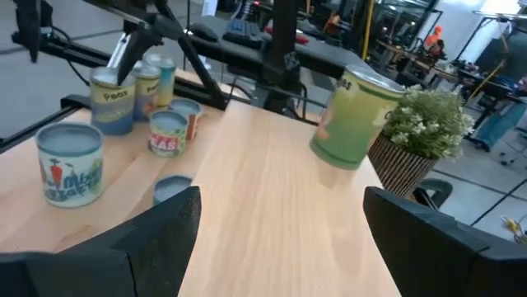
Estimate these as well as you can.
> Lateral shift needed to align the end effector with the olive-labelled can located at x=366, y=95?
98 mm to the right
> Robot self-check: advance 100 mm in gripper direction; still short of the olive-labelled can located at x=366, y=95?
yes
> image from the wrist: is it up or down to get on the olive-labelled can located at x=366, y=95
up
